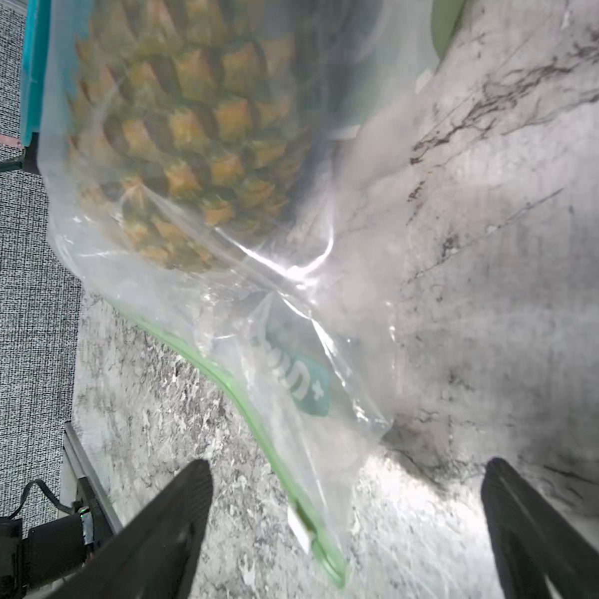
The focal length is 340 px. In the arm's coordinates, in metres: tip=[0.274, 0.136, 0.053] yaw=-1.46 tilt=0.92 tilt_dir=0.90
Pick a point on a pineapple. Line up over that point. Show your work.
Pineapple: pixel (191, 96)
Where the gripper would land: (430, 446)
Error right in the picture ~ -0.053 m
Error up in the picture ~ 0.121 m
Picture right, in the arm's axes = (cos(yaw), sin(yaw)) = (cos(-1.46), sin(-1.46)) = (0.111, -0.994)
Picture up, in the arm's axes = (-sin(yaw), cos(yaw)) = (0.994, 0.111)
Move = error right * picture right + error up * picture up = -0.053 * (0.111, -0.994) + 0.121 * (0.994, 0.111) = (0.114, 0.066) m
Goal = tip + move = (0.274, 0.136) + (0.114, 0.066) = (0.388, 0.202) m
Distance to move = sqrt(0.114**2 + 0.066**2) = 0.132 m
Lined up to begin with (within 0.02 m)? 0.132 >= 0.02, so no
